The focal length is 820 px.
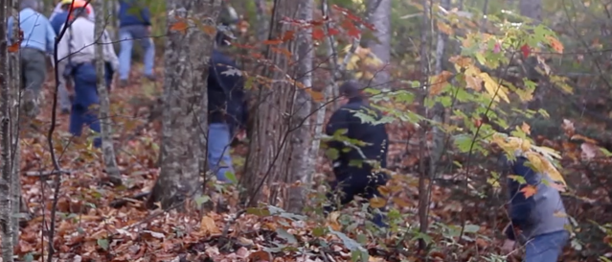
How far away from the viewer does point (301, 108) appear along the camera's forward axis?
7.60 m

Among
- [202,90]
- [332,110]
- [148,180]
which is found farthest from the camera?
[332,110]

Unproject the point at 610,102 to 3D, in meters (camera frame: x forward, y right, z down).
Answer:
(9.48, 3.41, -0.32)

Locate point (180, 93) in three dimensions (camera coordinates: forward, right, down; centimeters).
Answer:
(691, -106, -32)

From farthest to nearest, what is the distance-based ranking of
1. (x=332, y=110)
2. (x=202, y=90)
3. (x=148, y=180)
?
(x=332, y=110) → (x=148, y=180) → (x=202, y=90)

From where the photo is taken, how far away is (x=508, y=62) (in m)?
6.94

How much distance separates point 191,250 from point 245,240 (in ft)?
1.43

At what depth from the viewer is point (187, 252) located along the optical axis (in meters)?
5.96

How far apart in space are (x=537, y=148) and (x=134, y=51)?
46.9 feet

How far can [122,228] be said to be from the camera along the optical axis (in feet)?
21.4

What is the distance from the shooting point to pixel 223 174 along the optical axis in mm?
8599

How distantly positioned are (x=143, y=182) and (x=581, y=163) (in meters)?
4.73

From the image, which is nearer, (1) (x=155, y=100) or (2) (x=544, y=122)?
(2) (x=544, y=122)

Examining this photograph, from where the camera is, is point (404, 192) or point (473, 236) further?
point (404, 192)

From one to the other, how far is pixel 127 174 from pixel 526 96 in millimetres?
4587

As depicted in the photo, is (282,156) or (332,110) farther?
(332,110)

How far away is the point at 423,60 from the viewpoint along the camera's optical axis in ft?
25.7

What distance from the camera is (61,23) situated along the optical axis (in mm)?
11171

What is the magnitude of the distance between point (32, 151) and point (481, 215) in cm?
539

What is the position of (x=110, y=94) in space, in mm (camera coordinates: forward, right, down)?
(14185, -3408, -637)

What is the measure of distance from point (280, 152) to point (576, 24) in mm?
5595

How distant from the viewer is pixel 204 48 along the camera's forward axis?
6.86 metres

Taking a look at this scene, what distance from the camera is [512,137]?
642 cm
